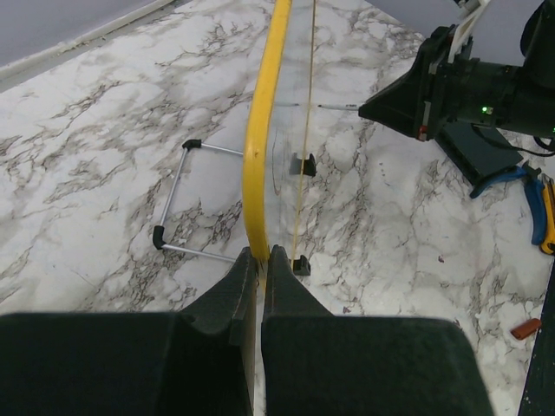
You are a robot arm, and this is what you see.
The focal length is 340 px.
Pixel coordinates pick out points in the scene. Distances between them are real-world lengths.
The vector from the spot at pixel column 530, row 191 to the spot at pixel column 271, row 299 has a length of 23 inches.
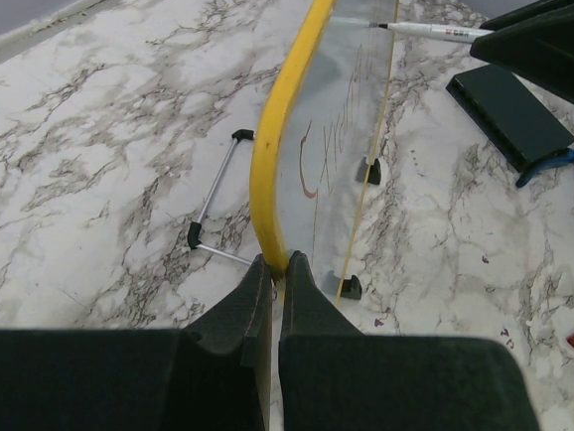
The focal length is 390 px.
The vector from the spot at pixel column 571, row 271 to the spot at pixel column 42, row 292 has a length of 21 inches.
